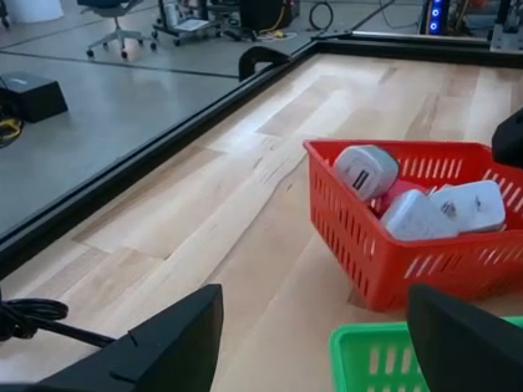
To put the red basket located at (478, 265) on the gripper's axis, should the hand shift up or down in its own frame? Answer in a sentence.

To aim directly at the red basket located at (478, 265), the end effector must shift, in its own frame, down.

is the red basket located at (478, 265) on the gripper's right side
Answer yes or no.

yes

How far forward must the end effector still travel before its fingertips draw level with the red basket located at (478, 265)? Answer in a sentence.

Measured along the approach axis, the fingertips are short of the red basket located at (478, 265) by 0.11 m.

